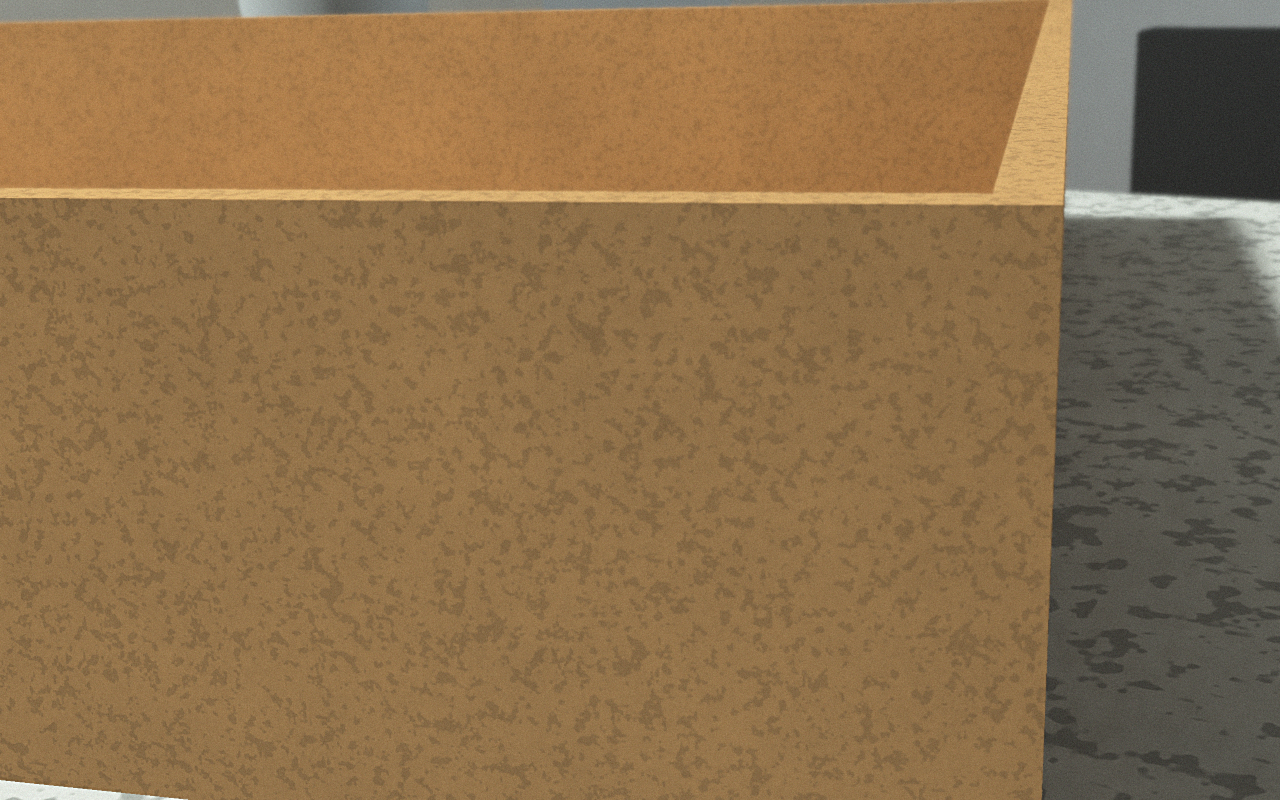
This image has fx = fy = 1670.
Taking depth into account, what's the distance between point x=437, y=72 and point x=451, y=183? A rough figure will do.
4 cm
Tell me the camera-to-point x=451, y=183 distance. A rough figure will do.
59 cm
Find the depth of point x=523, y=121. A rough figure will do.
58 cm
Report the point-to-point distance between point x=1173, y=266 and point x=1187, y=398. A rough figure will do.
14 cm
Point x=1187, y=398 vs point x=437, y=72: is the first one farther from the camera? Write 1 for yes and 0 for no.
0
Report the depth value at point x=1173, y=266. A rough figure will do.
49 cm
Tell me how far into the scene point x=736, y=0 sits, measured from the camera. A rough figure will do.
381 cm
